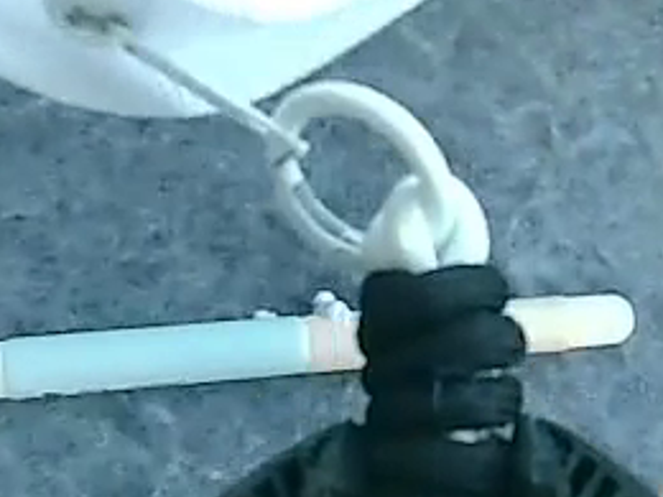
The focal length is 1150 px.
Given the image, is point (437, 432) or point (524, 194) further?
point (524, 194)

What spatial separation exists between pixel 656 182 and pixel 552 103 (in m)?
0.031

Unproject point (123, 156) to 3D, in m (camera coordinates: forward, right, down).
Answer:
(0.255, -0.044, -0.020)

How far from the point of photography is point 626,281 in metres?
0.259

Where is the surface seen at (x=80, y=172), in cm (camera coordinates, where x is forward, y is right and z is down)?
(25.4, -5.2, -1.6)

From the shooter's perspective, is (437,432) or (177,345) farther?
(177,345)

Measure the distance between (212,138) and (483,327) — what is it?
0.142 m

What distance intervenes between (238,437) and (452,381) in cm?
12.4

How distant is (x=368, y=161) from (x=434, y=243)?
128 mm

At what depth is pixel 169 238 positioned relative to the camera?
0.252m

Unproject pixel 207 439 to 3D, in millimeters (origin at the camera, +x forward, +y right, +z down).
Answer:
(242, -25, 39)

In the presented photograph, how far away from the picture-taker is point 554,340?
9.87 inches

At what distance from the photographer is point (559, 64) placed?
0.888ft

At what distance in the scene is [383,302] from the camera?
13.0 cm

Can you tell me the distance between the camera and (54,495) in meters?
0.237

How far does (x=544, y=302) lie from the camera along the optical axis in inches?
9.91

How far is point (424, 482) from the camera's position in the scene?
121mm

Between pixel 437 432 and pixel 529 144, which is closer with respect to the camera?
pixel 437 432

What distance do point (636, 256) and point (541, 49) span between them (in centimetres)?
5.5

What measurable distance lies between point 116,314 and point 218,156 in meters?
0.040

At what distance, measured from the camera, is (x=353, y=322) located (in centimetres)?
24.6
